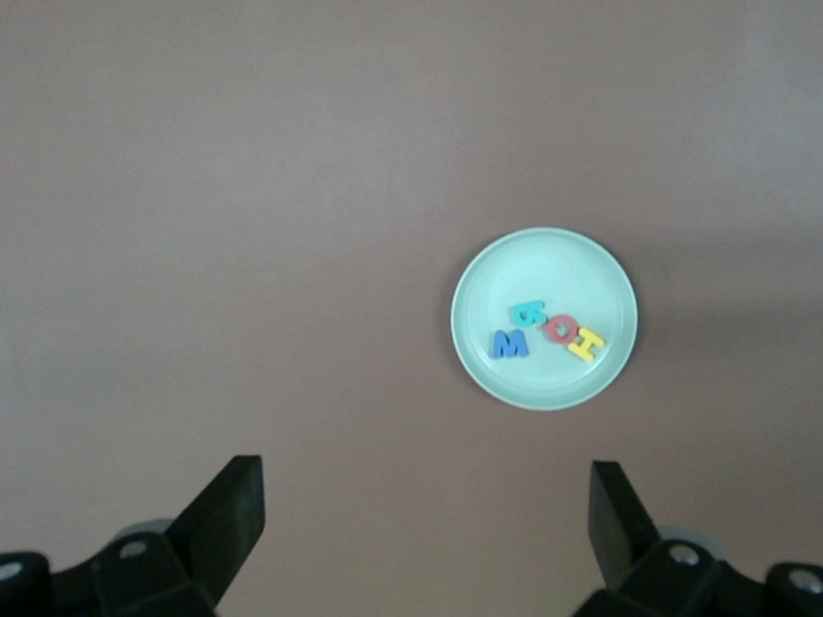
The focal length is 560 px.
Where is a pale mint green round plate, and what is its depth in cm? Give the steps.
Pixel: (554, 266)
Opposite edges: (451, 319), (637, 319)
Apparent size = 637 - 451 = 186 px
Actual size ~ 20.0 cm
Distance from the camera = focal length * actual size / apparent size = 560 * 20.0 / 186 = 60.2 cm
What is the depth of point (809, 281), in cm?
59.8
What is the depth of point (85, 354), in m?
0.669
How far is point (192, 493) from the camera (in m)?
0.686
